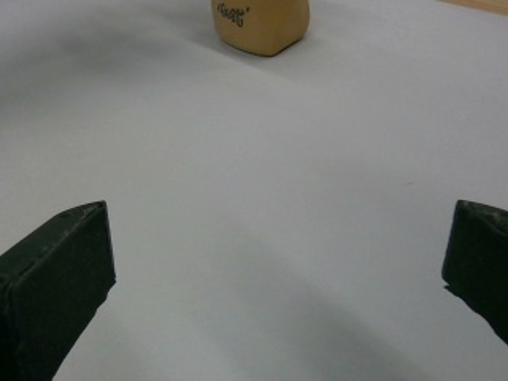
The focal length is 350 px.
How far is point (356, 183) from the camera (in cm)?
18.8
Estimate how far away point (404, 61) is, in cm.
26.3
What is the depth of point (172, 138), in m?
0.229
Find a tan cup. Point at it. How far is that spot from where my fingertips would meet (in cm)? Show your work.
Where the fingertips would meet: at (272, 216), depth ~ 11.2 cm
Tan cup: at (261, 26), depth ~ 26.5 cm
Ahead = object depth - fingertip depth = 26.5 - 11.2 = 15.3 cm
Right of the fingertips ~ 0.4 cm
Down from the fingertips ~ -13.6 cm
Distance = sqrt(ahead**2 + right**2 + down**2) = sqrt(15.3**2 + 0.4**2 + (-13.6)**2) = 20.5 cm
